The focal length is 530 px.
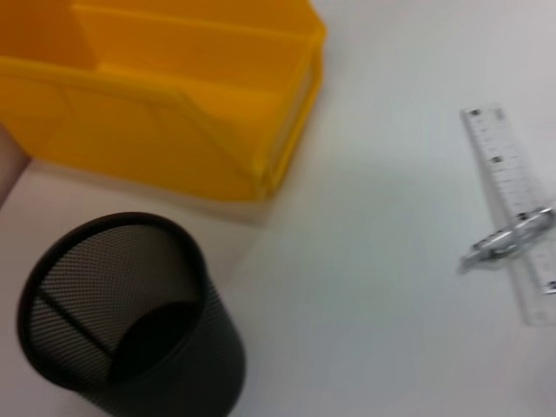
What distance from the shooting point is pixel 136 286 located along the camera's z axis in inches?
11.86

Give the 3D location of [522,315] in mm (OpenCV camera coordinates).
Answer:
(143, 60, 305)

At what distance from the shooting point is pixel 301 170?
387mm

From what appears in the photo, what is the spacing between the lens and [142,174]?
37.8 cm

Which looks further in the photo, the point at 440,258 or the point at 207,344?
the point at 440,258

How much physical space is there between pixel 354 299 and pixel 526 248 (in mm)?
107

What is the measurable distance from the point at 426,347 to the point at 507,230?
0.090 m

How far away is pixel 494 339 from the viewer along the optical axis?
0.982ft

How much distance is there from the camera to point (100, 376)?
0.297 meters

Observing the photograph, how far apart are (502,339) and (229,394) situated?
0.155 m

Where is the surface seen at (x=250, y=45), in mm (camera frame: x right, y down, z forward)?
(-16, -124, 399)

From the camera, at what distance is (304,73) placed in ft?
1.183

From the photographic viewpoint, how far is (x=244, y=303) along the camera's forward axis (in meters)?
0.332

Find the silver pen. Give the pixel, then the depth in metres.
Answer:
[508,239], 0.324 metres

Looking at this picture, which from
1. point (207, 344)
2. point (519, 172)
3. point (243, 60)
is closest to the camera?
point (207, 344)

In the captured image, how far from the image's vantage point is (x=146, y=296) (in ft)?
1.029

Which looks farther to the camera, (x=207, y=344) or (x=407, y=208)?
(x=407, y=208)

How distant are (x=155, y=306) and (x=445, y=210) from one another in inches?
7.75
